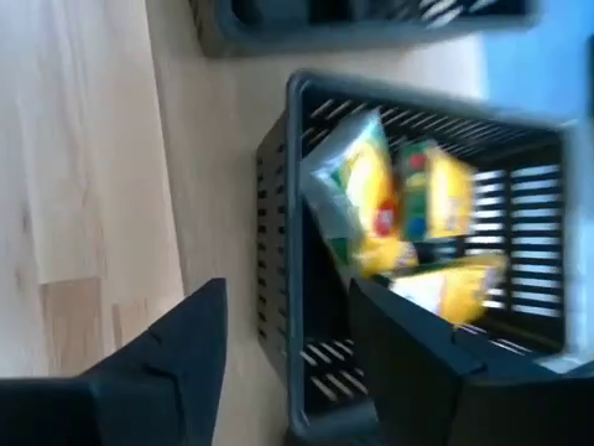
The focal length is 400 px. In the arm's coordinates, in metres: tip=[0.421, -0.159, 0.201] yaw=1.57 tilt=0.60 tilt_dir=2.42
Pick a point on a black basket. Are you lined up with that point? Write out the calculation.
Black basket: at (232, 36)
Going straight down, the gripper lands at: (280, 287)
Offset right in the image ~ -0.003 m
Offset up in the image ~ 0.093 m
Image right, in the arm's axes = (cos(yaw), sin(yaw)) = (cos(1.57), sin(1.57)) = (0.001, 1.000)
Image up, in the arm's axes = (-sin(yaw), cos(yaw)) = (-1.000, 0.001)
Move = offset right * image right + offset up * image up = -0.003 * (0.001, 1.000) + 0.093 * (-1.000, 0.001) = (-0.093, -0.003) m
Target = tip + move = (0.421, -0.159) + (-0.093, -0.003) = (0.328, -0.162) m
Distance to move = sqrt((-0.093)**2 + (-0.003)**2) = 0.093 m
Lined up (within 0.02 m)? 0.093 >= 0.02, so no
